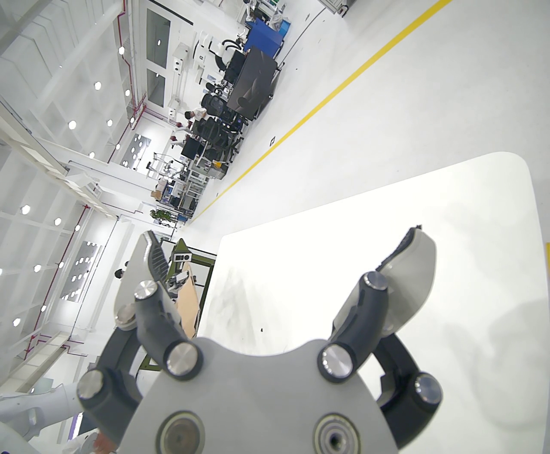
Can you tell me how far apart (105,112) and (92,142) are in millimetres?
964

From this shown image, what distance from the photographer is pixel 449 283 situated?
0.661ft

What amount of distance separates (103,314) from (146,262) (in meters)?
7.098

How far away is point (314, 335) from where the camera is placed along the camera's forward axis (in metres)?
0.342

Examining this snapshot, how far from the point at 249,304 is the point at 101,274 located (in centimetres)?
675.9

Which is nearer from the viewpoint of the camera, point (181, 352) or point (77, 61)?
point (181, 352)

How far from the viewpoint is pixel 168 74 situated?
591.0 cm

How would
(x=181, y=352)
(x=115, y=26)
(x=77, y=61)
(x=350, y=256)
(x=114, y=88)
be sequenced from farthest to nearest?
(x=114, y=88) → (x=115, y=26) → (x=77, y=61) → (x=350, y=256) → (x=181, y=352)

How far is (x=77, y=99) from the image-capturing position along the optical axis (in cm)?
448.9

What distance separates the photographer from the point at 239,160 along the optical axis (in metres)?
3.592

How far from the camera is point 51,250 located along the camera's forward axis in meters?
5.190

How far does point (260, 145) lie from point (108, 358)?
3.042 m

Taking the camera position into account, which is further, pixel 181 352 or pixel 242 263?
pixel 242 263

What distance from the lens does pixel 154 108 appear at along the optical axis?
6335 mm

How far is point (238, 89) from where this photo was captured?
9.298ft

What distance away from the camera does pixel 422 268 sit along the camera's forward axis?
7.3 cm

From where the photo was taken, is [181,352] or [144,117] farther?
[144,117]

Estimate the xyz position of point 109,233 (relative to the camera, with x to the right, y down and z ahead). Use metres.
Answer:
(-4.642, 0.456, 5.810)

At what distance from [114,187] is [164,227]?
5.218 feet

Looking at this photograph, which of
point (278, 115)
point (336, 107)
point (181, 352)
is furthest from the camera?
point (278, 115)

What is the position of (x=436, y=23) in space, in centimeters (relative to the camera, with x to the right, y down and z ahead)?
(97.1, -112.1, 102.8)

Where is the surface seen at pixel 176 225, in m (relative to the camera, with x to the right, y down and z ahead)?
(-2.497, 0.210, 5.490)

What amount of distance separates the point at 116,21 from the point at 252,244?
24.148ft
